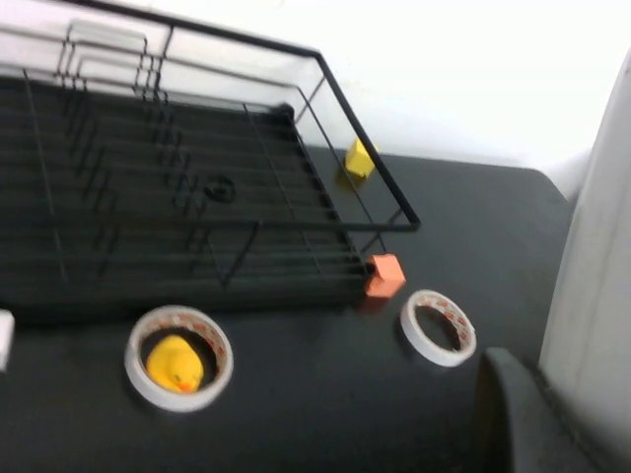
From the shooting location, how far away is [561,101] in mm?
1059

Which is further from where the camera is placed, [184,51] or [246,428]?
[184,51]

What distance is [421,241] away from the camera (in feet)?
2.83

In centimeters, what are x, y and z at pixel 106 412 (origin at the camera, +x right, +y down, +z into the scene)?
(-16.9, 13.8, 49.3)

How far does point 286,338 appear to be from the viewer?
630 mm

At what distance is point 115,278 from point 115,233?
5.2 cm

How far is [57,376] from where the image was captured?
0.50 metres

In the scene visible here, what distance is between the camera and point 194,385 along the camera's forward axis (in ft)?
1.75

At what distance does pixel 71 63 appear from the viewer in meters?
0.71

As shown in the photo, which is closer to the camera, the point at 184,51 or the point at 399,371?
the point at 399,371

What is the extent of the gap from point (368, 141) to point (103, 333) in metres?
0.39

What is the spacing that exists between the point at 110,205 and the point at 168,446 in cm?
26.5

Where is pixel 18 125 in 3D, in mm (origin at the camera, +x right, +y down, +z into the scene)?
(-316, -129, 646)

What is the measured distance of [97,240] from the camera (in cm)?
58.5

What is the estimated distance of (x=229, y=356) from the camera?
0.57 meters

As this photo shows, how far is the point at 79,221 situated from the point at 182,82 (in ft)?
1.25

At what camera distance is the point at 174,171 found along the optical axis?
70.5cm

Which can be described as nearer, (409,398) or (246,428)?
(409,398)

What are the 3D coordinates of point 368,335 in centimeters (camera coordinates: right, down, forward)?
(6.5, 10.5, 68.8)

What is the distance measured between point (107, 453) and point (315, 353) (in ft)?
0.77

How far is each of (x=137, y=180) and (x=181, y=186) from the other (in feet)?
0.17

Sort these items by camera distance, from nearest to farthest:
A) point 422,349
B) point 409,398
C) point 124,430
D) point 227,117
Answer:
point 409,398
point 124,430
point 422,349
point 227,117

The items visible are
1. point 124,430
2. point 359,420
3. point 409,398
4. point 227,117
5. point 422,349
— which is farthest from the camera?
point 227,117
